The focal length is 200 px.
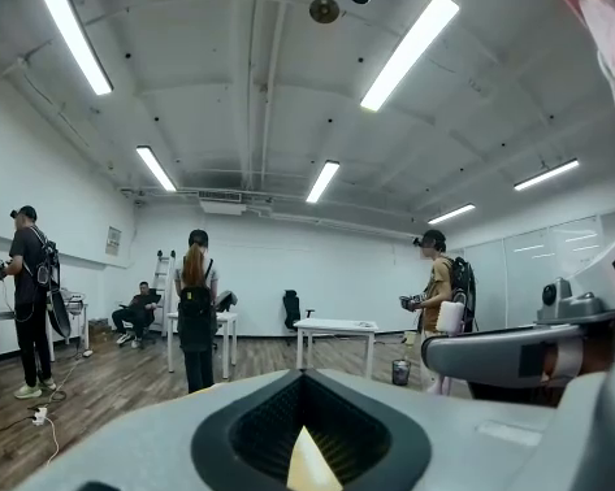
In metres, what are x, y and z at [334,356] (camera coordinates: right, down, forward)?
(0.478, 1.846, 2.945)

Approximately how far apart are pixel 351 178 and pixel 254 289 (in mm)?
3185

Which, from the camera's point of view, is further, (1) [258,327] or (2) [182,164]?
(1) [258,327]

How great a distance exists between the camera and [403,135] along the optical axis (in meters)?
2.937

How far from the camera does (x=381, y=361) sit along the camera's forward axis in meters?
2.619

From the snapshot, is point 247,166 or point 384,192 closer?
point 247,166

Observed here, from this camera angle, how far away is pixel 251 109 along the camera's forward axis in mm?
2418

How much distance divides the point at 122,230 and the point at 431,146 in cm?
621.6

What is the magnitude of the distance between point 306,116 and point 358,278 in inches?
141.50

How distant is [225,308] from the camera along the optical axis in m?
3.307

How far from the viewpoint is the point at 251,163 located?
3321 millimetres

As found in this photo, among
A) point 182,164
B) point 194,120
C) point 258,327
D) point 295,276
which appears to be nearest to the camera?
point 194,120

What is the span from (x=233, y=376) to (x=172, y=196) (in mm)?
4214

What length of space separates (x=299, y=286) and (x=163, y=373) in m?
3.102

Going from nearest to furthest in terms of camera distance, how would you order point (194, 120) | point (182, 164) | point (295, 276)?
point (194, 120), point (182, 164), point (295, 276)

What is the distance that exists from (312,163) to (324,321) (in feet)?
9.564

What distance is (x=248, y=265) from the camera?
4156 mm

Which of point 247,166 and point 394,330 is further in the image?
point 394,330

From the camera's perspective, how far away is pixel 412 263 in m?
5.291

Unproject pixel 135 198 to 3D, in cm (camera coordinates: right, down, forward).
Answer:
(-380.9, -121.5, 357.4)

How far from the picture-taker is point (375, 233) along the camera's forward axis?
5177 millimetres

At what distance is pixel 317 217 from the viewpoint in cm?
452.7

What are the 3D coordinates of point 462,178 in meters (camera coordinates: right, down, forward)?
(3.359, -1.567, 3.710)
